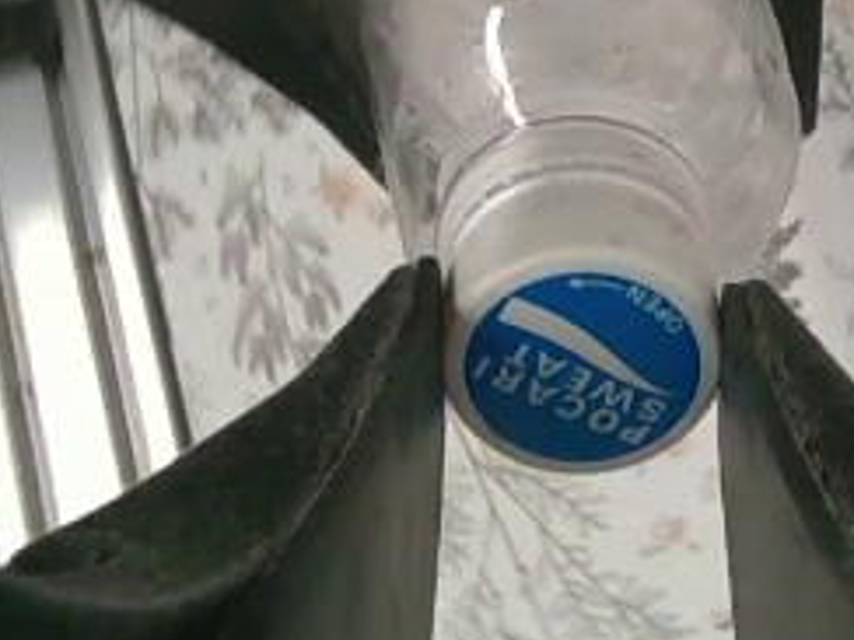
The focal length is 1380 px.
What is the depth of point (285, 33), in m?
0.187
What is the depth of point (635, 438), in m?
0.096
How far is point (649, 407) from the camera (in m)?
0.102
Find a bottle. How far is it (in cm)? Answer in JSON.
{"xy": [586, 103], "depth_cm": 16.1}
